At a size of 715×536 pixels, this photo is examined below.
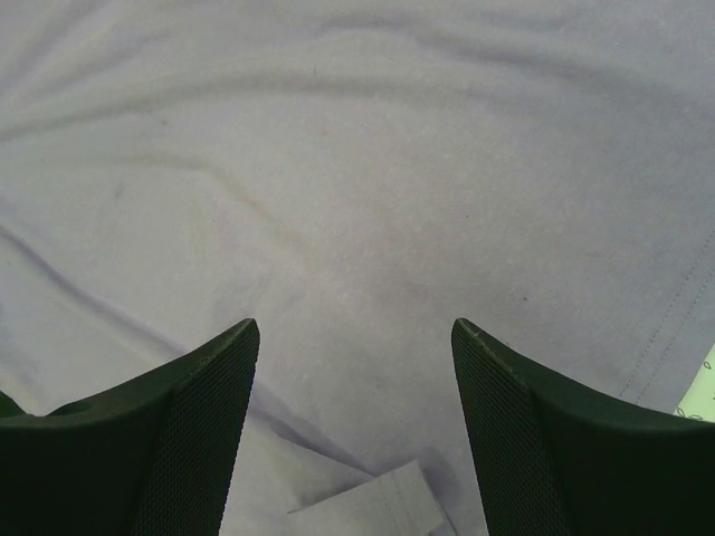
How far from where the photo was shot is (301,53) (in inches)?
9.57

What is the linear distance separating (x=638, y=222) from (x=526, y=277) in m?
0.050

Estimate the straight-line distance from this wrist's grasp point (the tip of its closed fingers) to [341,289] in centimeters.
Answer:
8.2

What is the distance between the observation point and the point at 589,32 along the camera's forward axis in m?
0.192

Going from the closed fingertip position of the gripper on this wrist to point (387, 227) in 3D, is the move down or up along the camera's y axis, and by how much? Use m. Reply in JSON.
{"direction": "up", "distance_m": 0.042}

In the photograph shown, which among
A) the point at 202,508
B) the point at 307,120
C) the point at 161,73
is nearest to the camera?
the point at 202,508

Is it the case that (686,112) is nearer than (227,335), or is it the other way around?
(227,335)

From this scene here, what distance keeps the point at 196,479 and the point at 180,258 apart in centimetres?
19.7

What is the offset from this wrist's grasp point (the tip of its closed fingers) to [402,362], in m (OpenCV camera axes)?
(0.024, 0.025, 0.069)

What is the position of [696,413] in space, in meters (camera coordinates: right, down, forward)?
(0.137, 0.057, 0.175)

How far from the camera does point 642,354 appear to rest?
7.19 inches

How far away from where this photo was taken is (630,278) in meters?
0.185

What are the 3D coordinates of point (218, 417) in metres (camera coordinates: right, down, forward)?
(-0.034, 0.035, 0.108)

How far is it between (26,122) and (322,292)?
0.274 metres

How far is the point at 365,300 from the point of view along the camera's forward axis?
0.226 meters

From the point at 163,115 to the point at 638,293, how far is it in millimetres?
281

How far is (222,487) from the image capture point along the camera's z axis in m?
0.112

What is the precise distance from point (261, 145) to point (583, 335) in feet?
0.632

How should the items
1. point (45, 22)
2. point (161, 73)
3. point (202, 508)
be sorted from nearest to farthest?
1. point (202, 508)
2. point (161, 73)
3. point (45, 22)

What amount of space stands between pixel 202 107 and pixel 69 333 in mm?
181

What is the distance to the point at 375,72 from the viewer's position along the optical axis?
22.7cm

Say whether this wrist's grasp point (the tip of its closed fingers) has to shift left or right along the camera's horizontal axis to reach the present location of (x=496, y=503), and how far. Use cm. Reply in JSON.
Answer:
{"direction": "right", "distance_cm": 3.4}

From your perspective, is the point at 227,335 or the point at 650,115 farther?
the point at 650,115

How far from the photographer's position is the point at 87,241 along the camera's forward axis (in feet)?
0.976

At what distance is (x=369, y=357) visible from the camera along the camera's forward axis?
0.224 m

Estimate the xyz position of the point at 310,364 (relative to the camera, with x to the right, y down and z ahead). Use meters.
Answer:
(-0.026, 0.049, 0.236)

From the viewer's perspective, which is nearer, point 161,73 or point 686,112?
point 686,112
